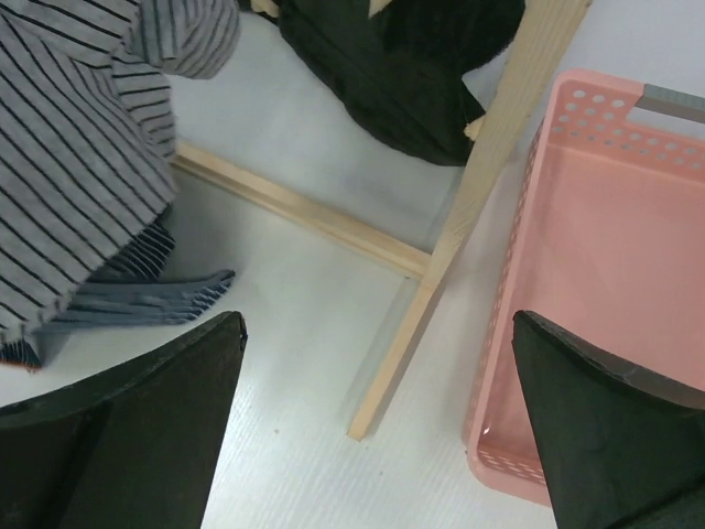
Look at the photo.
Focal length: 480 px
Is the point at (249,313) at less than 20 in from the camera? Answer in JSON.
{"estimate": true}

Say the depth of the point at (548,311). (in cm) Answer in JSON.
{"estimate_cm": 37.5}

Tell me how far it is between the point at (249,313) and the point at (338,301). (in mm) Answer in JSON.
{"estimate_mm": 73}

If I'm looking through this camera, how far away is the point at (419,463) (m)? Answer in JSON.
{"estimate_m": 0.355}

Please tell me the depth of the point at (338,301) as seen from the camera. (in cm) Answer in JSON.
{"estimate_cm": 38.9}

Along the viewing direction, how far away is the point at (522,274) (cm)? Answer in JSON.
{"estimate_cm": 38.4}

